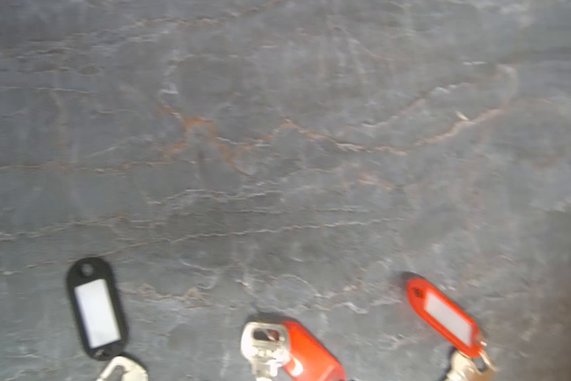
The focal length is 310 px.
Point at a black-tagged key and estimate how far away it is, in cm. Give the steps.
Location: (93, 291)
Endpoints: (83, 258), (110, 358)
Size in the image = √((110 − 83)² + (358 − 258)²) = 104 px
Physical size ≈ 4.9 cm
Distance = focal length × physical size / size in the image = 310 × 4.9 / 104 = 14.6 cm
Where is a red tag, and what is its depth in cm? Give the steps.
Location: (440, 312)
Endpoints: (407, 283), (482, 349)
Size in the image = √((482 − 407)² + (349 − 283)²) = 100 px
Physical size ≈ 5.0 cm
Distance = focal length × physical size / size in the image = 310 × 5.0 / 100 = 15.5 cm
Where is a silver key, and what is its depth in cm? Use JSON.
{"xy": [266, 337], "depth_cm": 15.9}
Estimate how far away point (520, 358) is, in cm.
17.5
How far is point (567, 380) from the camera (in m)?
0.177
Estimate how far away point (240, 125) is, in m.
0.164
